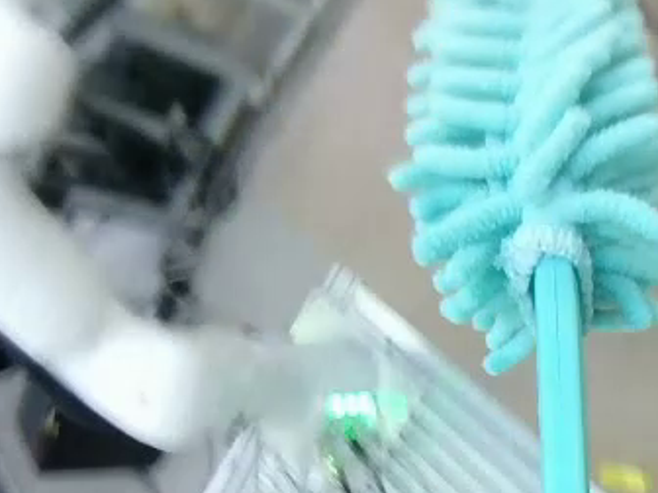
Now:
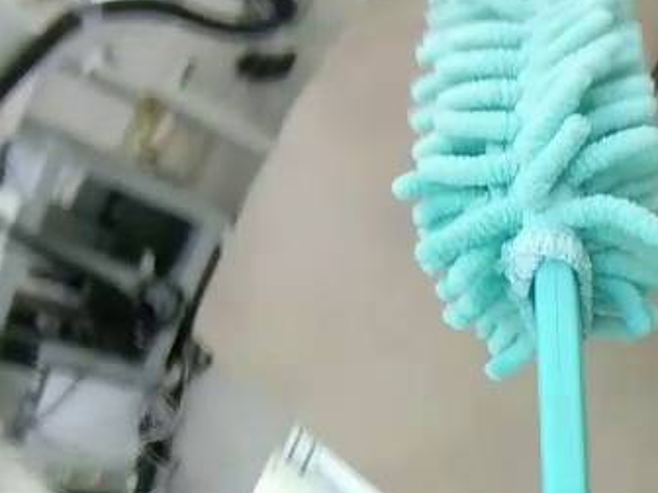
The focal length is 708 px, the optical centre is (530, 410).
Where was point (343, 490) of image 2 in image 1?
[375, 323]
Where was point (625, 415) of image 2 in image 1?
hidden
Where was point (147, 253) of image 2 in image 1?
[177, 106]
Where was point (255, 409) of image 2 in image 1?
[275, 250]
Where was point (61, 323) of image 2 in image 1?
[81, 168]
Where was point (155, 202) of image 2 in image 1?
[190, 54]
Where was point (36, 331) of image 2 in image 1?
[65, 176]
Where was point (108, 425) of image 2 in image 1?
[132, 262]
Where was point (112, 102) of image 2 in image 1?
out of view
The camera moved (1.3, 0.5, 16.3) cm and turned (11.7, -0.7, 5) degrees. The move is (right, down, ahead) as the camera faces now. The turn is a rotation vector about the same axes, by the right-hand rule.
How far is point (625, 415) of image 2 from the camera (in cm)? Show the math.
In image 1: hidden, so can't triangulate
Estimated depth ≈ 49.5 cm
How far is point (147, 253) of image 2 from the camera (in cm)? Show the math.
In image 1: (177, 106)
Lens distortion: too large to triangulate
Estimated depth ≈ 190.3 cm
